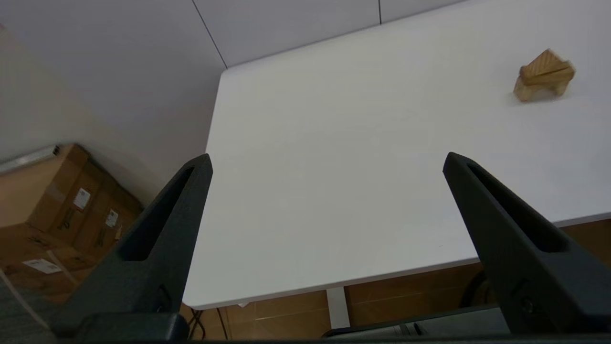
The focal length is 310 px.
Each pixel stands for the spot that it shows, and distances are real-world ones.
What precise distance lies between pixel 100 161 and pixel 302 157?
0.924 metres

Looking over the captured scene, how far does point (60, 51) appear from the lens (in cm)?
73.3

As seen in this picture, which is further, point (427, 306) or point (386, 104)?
point (427, 306)

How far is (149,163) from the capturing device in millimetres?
1054

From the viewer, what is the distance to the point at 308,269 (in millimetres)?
399

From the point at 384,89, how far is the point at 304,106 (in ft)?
0.513

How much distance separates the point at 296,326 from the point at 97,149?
2.985 ft

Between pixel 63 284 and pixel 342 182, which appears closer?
pixel 342 182

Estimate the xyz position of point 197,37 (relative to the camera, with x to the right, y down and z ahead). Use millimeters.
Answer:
(-269, -332, 731)

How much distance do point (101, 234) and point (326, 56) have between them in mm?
967

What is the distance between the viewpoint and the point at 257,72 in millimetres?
743

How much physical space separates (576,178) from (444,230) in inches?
7.06

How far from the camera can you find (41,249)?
929mm

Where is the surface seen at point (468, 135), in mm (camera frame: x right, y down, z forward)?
(242, -62, 469)

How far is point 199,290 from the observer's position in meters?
0.417

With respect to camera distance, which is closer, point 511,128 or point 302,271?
point 302,271

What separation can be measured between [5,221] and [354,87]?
3.314 feet

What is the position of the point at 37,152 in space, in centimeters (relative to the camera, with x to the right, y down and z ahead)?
(-91.8, -8.1, 102.9)

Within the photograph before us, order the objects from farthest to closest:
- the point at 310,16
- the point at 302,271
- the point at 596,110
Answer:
the point at 310,16
the point at 596,110
the point at 302,271

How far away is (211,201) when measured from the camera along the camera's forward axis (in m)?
0.515

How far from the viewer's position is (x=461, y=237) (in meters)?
0.376

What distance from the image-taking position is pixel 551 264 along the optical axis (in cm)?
7.1

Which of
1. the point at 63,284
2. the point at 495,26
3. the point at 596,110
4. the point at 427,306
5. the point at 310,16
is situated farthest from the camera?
the point at 63,284
